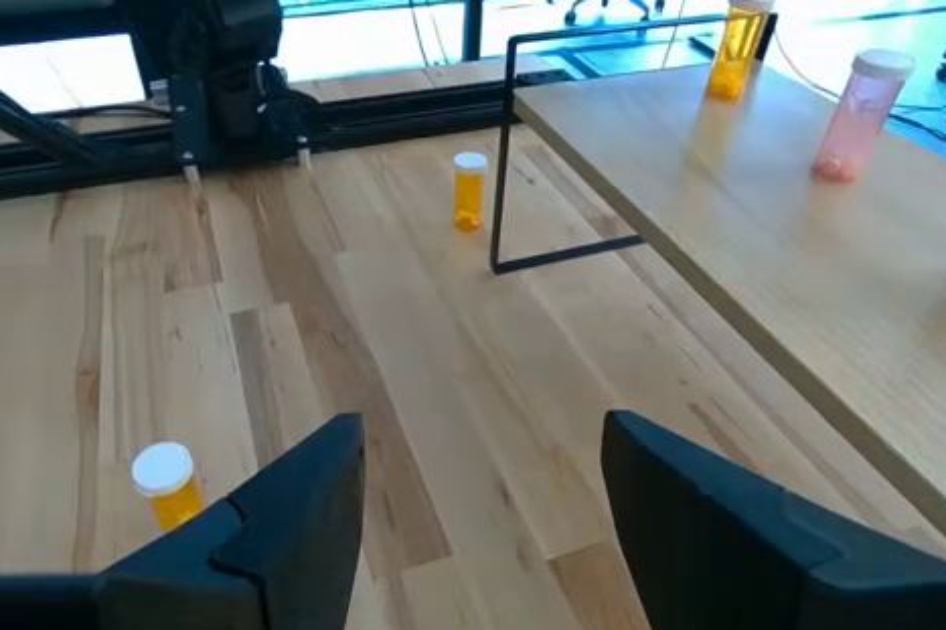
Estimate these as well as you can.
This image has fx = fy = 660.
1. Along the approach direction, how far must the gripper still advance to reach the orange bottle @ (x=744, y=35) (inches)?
13.0 inches.
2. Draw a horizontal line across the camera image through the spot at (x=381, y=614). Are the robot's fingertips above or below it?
Above.
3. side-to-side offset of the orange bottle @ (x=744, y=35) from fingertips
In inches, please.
Right: 6.9 inches.
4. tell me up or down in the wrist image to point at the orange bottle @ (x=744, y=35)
Up.
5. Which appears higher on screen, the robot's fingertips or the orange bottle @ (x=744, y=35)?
The orange bottle @ (x=744, y=35).
